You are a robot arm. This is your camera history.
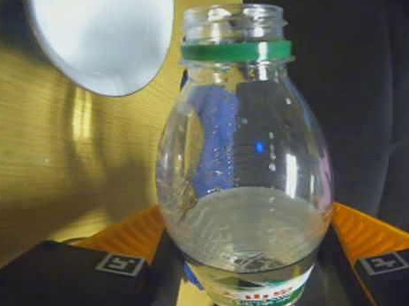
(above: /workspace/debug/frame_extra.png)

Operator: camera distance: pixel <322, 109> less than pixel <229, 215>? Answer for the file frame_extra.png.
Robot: nope
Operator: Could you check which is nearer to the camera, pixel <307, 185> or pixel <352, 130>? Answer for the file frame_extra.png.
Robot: pixel <307, 185>
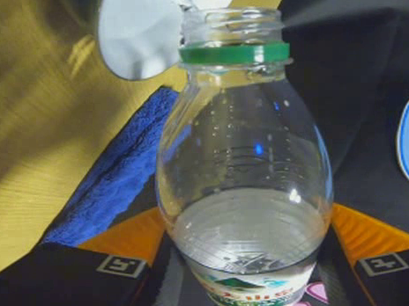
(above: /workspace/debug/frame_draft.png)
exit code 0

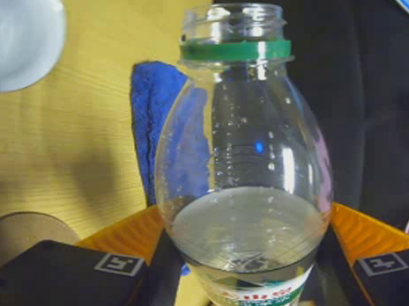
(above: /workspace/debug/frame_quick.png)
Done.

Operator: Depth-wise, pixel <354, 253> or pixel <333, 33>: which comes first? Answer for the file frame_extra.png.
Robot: pixel <354, 253>
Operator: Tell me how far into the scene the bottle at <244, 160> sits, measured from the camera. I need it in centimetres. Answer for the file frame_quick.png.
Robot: about 8.5 centimeters
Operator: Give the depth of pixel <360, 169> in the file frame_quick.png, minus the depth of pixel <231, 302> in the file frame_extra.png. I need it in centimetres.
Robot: 22.7 centimeters
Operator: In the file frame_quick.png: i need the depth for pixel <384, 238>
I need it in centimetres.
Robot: about 9.2 centimeters
